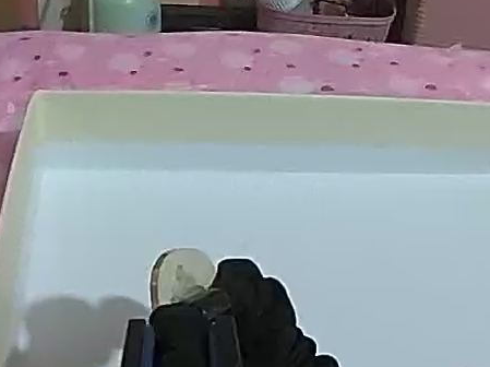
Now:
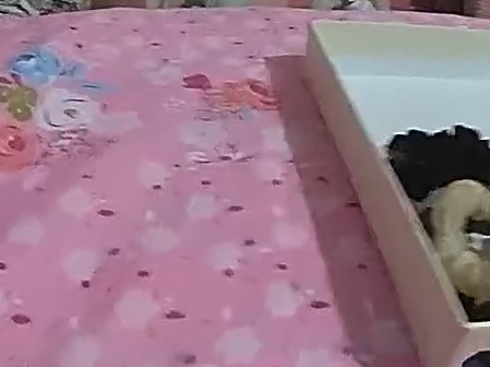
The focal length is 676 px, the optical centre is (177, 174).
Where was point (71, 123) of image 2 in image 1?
out of view
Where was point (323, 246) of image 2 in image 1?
out of view
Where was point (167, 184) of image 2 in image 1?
out of view
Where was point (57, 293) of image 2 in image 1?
out of view
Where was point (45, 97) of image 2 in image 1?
out of view
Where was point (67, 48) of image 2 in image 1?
out of view
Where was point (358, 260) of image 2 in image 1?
out of view
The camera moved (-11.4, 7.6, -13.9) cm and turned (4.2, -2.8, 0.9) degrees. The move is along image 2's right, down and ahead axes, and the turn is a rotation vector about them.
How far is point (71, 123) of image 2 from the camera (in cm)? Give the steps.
In image 1: out of view, so can't triangulate
Depth ≈ 33.0 cm
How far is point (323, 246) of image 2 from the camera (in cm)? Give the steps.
In image 1: out of view, so can't triangulate
Depth ≈ 25.9 cm
